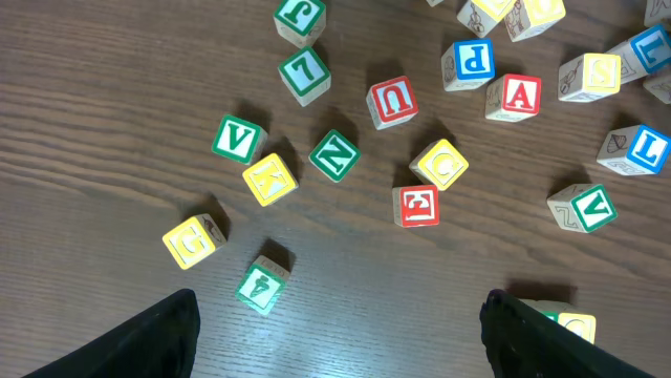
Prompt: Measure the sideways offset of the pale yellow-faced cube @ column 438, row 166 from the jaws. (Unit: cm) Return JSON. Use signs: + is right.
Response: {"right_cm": 7.7}

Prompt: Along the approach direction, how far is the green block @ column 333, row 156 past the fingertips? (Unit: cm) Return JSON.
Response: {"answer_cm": 17.0}

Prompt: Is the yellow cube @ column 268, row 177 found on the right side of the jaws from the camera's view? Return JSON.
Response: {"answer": false}

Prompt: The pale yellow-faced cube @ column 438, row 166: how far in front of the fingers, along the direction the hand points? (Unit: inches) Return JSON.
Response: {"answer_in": 6.7}

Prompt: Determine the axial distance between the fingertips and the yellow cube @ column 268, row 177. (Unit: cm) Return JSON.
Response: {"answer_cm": 16.2}

